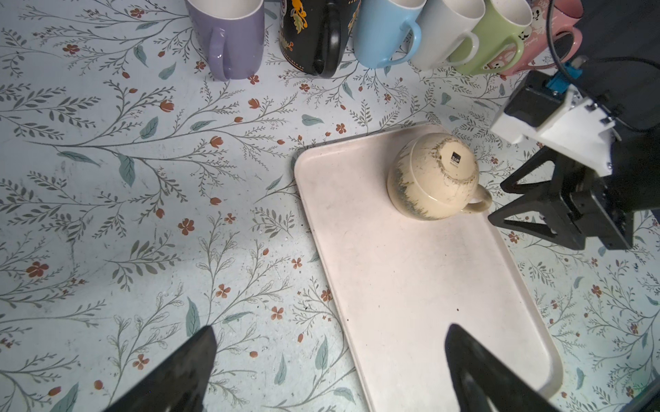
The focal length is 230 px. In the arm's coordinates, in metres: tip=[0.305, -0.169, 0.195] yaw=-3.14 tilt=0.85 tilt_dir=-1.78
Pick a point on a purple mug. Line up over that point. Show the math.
Purple mug: at (228, 22)
Going straight down, the gripper lands at: (292, 311)
Gap right in the picture ≈ -0.093 m
Gap up in the picture ≈ 0.277 m
Picture right, in the arm's axes = (cos(yaw), sin(yaw)) = (cos(-3.14), sin(-3.14)) = (-1.000, -0.002)
Picture up, in the arm's axes = (-sin(yaw), cos(yaw)) = (0.002, -1.000)
Move = gap right * picture right + gap up * picture up = -0.093 * (-1.000, -0.002) + 0.277 * (0.002, -1.000) = (0.094, -0.277) m
Goal = tip + move = (0.305, -0.169) + (0.094, -0.277) = (0.399, -0.446) m
Length of the move = sqrt(0.094^2 + (-0.277)^2) = 0.293 m
Lined up before the move (within 0.02 m)? 0.293 >= 0.02, so no
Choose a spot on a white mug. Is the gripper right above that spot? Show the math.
White mug: at (448, 19)
Going straight down, the gripper lands at: (292, 311)
Gap right in the picture ≈ 0.195 m
Gap up in the picture ≈ 0.366 m
Picture right, in the arm's axes = (cos(yaw), sin(yaw)) = (cos(-3.14), sin(-3.14)) = (-1.000, -0.002)
Picture up, in the arm's axes = (-sin(yaw), cos(yaw)) = (0.002, -1.000)
Move = gap right * picture right + gap up * picture up = 0.195 * (-1.000, -0.002) + 0.366 * (0.002, -1.000) = (-0.194, -0.366) m
Goal = tip + move = (0.305, -0.169) + (-0.194, -0.366) = (0.111, -0.535) m
Length of the move = sqrt((-0.194)^2 + (-0.366)^2) = 0.414 m
Lined up (within 0.02 m)? 0.414 >= 0.02, so no
